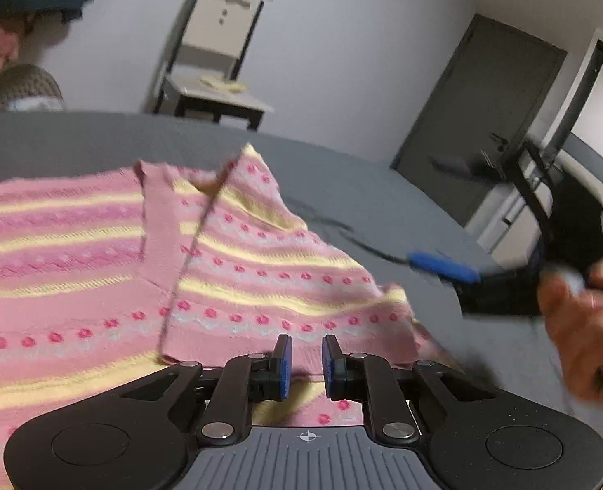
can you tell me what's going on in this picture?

a piece of striped clothing or cloth is spread out and partly folded on a flat grey surface, with a black gripper in front of it, another gripper held by a hand on the right, and a chair and a door in the background.

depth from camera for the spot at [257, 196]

242mm

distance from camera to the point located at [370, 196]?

484mm

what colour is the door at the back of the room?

the door is dark grey.

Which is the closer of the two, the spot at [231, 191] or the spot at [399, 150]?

the spot at [231, 191]

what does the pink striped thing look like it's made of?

some kind of soft fabric

